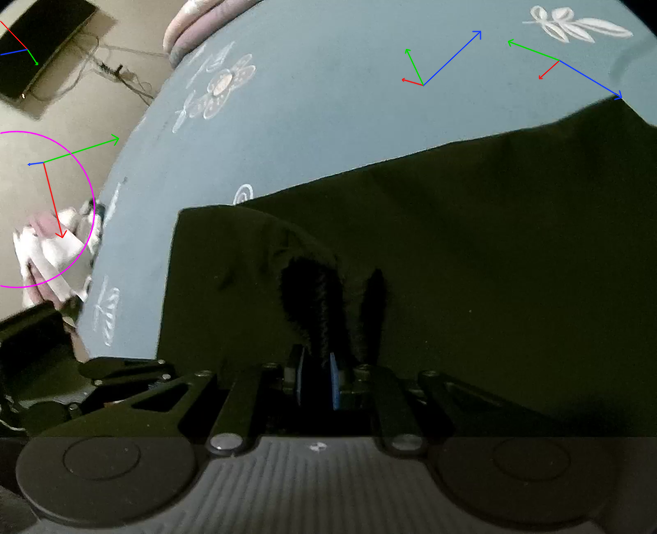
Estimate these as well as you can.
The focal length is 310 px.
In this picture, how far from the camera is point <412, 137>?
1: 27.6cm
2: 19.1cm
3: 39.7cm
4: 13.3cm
2
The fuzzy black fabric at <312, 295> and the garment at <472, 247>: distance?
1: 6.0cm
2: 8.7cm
2
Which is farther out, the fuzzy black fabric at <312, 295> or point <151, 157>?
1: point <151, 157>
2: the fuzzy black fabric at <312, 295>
1
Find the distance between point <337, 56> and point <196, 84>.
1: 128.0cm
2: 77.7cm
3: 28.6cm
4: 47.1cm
4
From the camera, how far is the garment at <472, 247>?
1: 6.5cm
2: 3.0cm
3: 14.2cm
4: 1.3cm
3
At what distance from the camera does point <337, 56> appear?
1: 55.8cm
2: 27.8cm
2
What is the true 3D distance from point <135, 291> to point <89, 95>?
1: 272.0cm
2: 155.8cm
2
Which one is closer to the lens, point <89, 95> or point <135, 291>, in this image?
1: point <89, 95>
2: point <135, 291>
2
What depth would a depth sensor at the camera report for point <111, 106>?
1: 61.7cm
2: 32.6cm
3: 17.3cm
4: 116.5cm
4
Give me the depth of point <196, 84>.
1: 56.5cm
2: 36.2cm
1
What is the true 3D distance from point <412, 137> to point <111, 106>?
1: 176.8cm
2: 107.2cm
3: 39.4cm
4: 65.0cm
1
